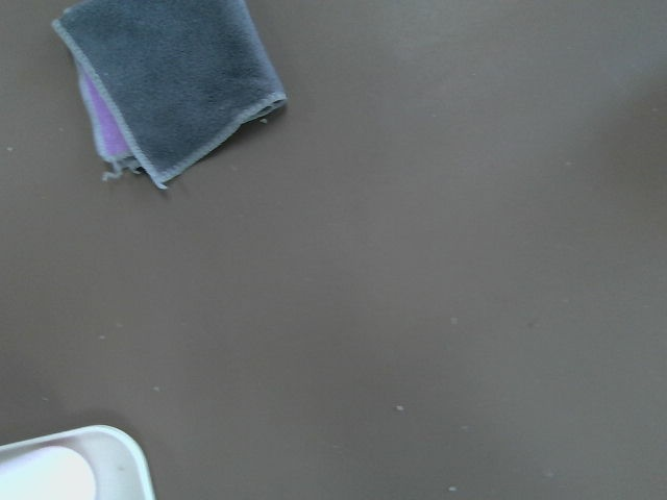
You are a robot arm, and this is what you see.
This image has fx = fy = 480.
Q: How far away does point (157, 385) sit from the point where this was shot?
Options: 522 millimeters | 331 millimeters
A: 331 millimeters
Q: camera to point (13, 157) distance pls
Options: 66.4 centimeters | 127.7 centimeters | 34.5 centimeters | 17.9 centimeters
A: 34.5 centimeters
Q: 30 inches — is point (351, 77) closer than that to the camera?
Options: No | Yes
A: Yes
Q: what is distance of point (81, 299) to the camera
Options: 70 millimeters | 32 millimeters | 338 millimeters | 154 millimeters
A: 338 millimeters
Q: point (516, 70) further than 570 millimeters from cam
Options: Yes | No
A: No
